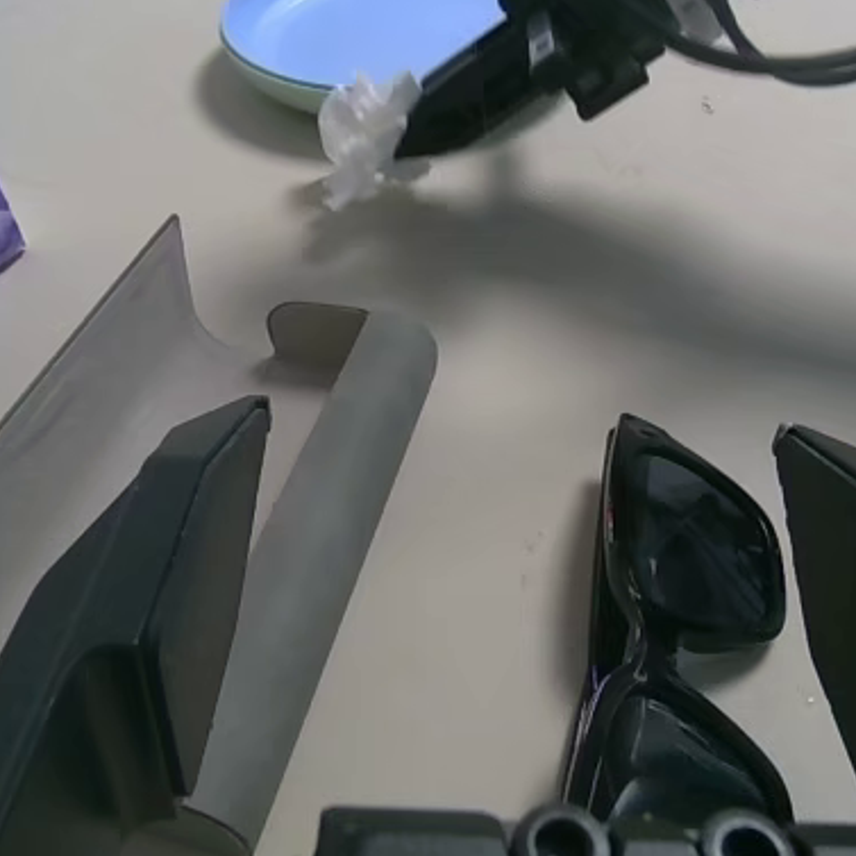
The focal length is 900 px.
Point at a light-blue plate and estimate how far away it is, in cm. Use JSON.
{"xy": [380, 1], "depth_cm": 51.0}
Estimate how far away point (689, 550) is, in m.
0.241
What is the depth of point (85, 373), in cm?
24.6
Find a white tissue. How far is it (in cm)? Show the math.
Pixel: (364, 114)
Endpoints: (369, 78), (372, 193)
Apparent size = sqrt((372 - 369)**2 + (193 - 78)**2) = 115 px
Real size ~ 4.6 cm
Depth = focal length * real size / apparent size = 900 * 4.6 / 115 = 36.0 cm
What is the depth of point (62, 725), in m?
0.075
